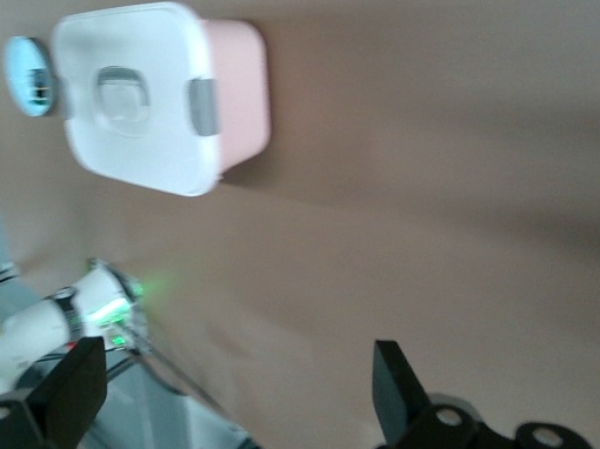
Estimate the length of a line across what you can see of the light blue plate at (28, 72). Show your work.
Real size ≈ 18.2 cm
Edges: (18, 37), (41, 115)
Apparent size = √((41 − 18)² + (115 − 37)²) = 81 px
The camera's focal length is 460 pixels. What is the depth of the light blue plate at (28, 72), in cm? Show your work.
Distance from the camera = focal length × real size / apparent size = 460 × 18.2 / 81 = 103.4 cm
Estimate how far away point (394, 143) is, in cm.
55.7
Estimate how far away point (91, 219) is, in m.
1.107
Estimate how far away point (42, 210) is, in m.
1.271
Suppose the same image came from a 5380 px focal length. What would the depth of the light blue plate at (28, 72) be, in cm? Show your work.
Distance from the camera = focal length × real size / apparent size = 5380 × 18.2 / 81 = 1208.8 cm
